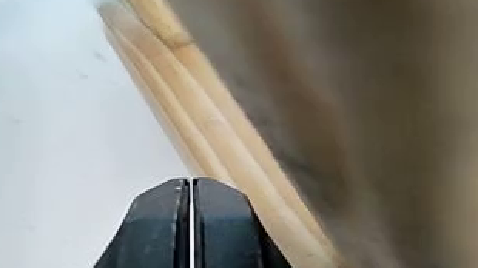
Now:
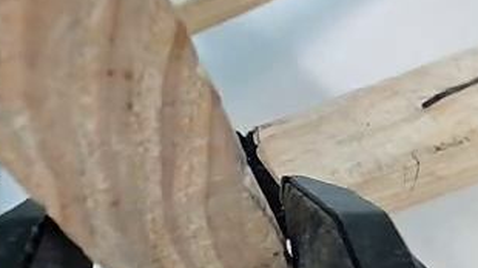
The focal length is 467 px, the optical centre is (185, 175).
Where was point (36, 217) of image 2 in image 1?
on the gripper
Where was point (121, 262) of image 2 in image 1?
moved
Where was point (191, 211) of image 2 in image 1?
moved
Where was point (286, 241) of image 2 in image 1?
on the gripper
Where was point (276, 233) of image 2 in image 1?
on the gripper
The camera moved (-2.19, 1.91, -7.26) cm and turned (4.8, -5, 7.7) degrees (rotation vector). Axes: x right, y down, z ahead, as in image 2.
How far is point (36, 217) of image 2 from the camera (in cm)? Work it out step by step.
Match in image 1: it moves with the camera, so can't triangulate
Depth by eye ≈ 6.8 cm
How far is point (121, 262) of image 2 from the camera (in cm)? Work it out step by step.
Match in image 1: it moved, so can't triangulate
Depth by eye ≈ 7.3 cm
